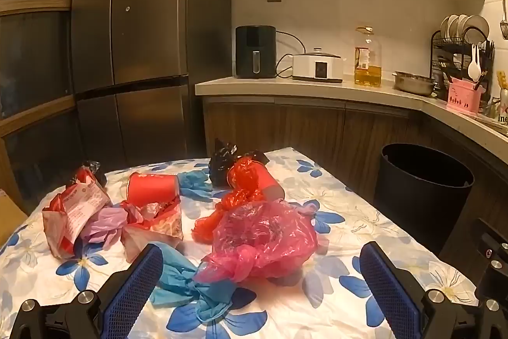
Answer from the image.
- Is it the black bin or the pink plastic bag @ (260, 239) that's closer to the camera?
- the pink plastic bag
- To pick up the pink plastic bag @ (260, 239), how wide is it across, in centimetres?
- about 10.8cm
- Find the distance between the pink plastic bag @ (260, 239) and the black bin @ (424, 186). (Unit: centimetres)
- about 30.3cm
